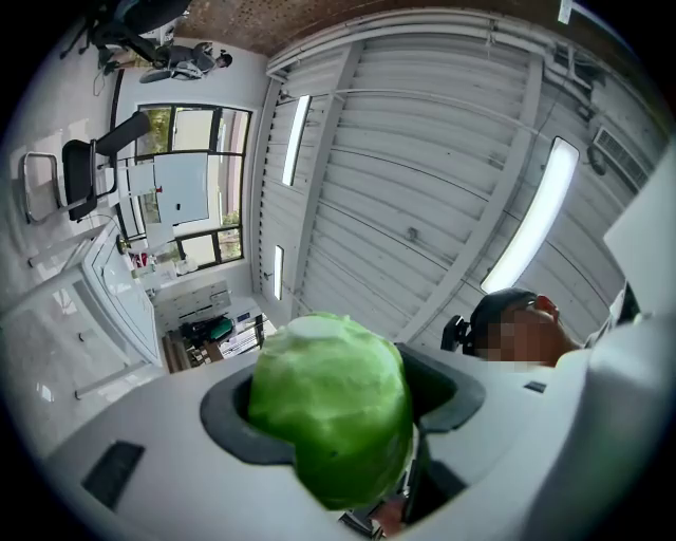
### Can you tell how far the spot at (411,174) is from the camera? Roughly is fine. Reply in plain English.
It's about 4 ft away.

### How far is the spot at (276,157) from where the picture was taken? Roughly is fine. Reply in plain English.
Approximately 8 ft.

### Range to the spot at (426,237)? Roughly is fine. Reply in plain English.
That's 5 ft.

### Going by depth from the camera, is the spot at (431,342) the nearer one relative to the spot at (267,150)?
Yes

### What's the camera depth reading for the spot at (268,217)? Roughly is fine. Reply in plain English.
Its depth is about 10 ft.

### Looking at this photo, what's the depth of the spot at (228,280)? Roughly is fine. Reply in plain English.
Looks like 12 ft.

### Find the distance between the spot at (431,342) and the spot at (268,217). Roughly is fine. Reply in plain English.
Best guess: 12 ft.

